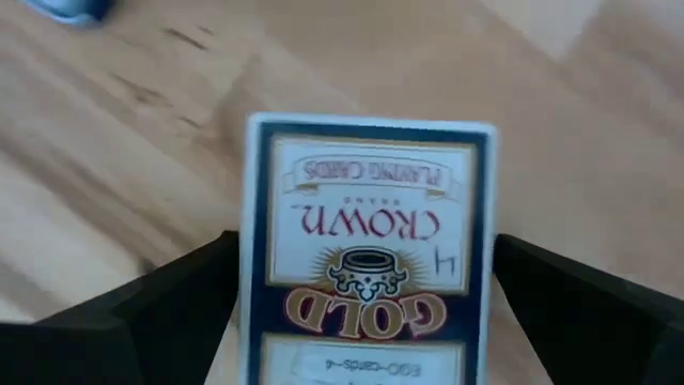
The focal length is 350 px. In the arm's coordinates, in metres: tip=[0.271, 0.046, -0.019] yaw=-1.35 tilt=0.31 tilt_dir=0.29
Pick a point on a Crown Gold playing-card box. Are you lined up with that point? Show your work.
Crown Gold playing-card box: at (368, 183)
Going straight down, the gripper lands at: (373, 251)
Error right in the picture ~ -0.003 m
Error up in the picture ~ 0.021 m
Picture right, in the arm's axes = (cos(yaw), sin(yaw)) = (cos(-1.35), sin(-1.35)) = (0.219, -0.976)
Picture up, in the arm's axes = (-sin(yaw), cos(yaw)) = (0.976, 0.219)
Move = error right * picture right + error up * picture up = -0.003 * (0.219, -0.976) + 0.021 * (0.976, 0.219) = (0.020, 0.008) m
New position = tip + move = (0.271, 0.046) + (0.020, 0.008) = (0.291, 0.054) m
Length of the move = sqrt(0.020**2 + 0.008**2) = 0.022 m
Lined up (within 0.02 m)? 0.022 >= 0.02, so no
